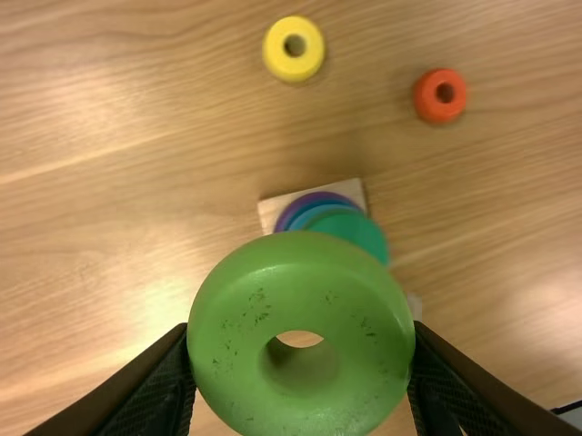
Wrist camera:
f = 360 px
Find the depth of the surface at 173,393. Measure in cm.
Answer: 7.7
The surface at 467,246 from the surface at 501,74, distance, in cm?
Answer: 15.5
how much behind the surface at 305,369 is the surface at 492,357
Measure in cm.
Answer: 24.0
What's the range from the camera to the surface at 468,28, in cm?
Answer: 30.4
The surface at 467,246 is how far from the camera, in cm?
Answer: 31.8
the depth at the surface at 501,74, in cm?
Answer: 31.0
Camera distance of the surface at 153,71, in cm?
Answer: 27.8
What's the as-the-crow-flies distance from the surface at 153,71 to the surface at 492,357, in cm?
Answer: 38.9
